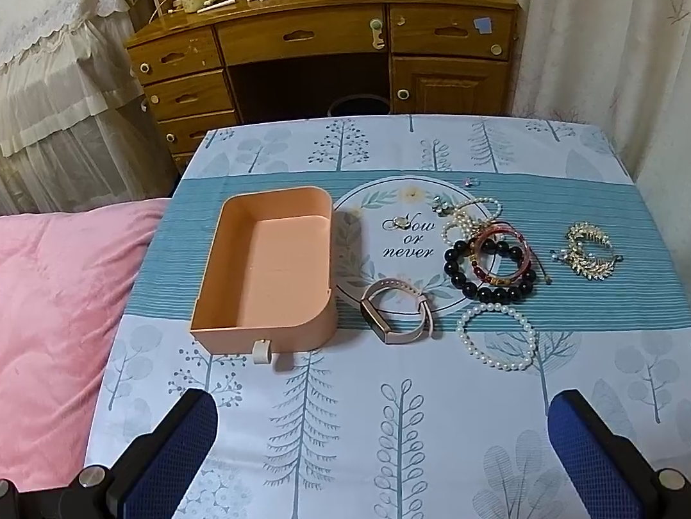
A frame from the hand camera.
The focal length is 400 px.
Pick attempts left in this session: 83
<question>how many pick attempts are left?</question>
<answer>83 pick attempts</answer>
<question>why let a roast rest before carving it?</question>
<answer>Resting helps the meat hold on to its juices, so less runs out when it's cut.</answer>
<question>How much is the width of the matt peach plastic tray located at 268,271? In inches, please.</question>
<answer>5.3</answer>
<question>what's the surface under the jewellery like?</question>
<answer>It's a table with a pale cloth printed with trees and plants, with a teal band across it.</answer>
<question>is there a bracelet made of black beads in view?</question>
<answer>Yes, there is.</answer>
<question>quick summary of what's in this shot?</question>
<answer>A two-jawed gripper faces a cloth-covered table holding an open drawer-like bin, a wristband and several pieces of beaded jewellery, with a wooden desk behind.</answer>
